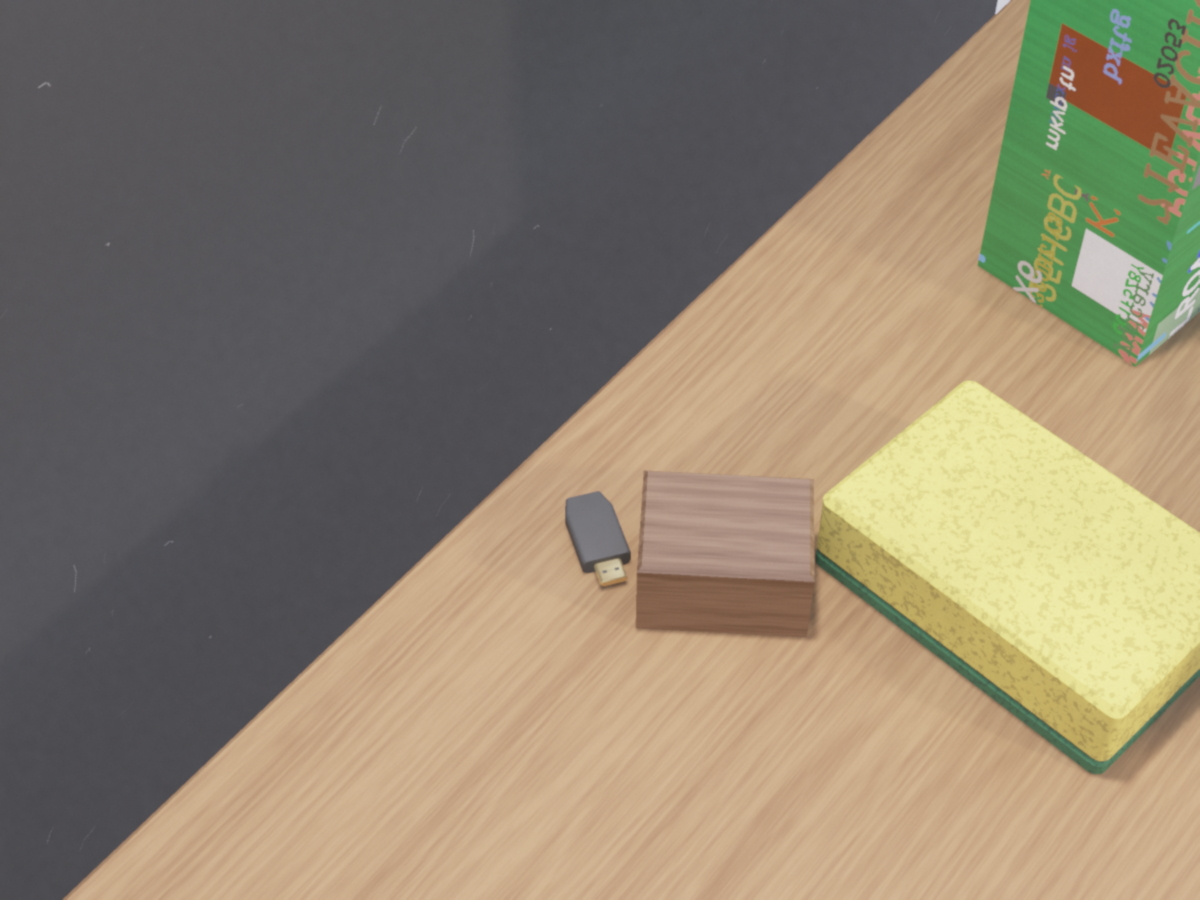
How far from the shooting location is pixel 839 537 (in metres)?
0.56

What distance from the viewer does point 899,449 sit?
0.57 metres

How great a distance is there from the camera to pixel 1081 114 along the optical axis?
589 millimetres

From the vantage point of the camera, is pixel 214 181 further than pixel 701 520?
Yes

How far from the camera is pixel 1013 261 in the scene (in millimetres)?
647

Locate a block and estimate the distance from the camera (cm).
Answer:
[725,554], 54.8 cm

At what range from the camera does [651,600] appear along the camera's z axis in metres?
0.56

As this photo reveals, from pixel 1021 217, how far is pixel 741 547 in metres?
0.16

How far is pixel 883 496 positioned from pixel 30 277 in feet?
0.81

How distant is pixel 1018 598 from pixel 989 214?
0.521 ft

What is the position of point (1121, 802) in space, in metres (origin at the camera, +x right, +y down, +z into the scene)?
(0.139, 0.094, 0.531)

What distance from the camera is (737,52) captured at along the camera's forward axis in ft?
2.75

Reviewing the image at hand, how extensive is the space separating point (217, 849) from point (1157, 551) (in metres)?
0.27

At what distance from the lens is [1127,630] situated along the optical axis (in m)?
0.53

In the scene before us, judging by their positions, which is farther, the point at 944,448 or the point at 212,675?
the point at 212,675

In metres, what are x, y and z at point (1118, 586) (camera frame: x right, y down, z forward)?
(0.141, 0.037, 0.539)

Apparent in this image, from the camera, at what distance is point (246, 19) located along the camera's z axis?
57.4 centimetres

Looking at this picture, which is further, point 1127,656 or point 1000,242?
point 1000,242
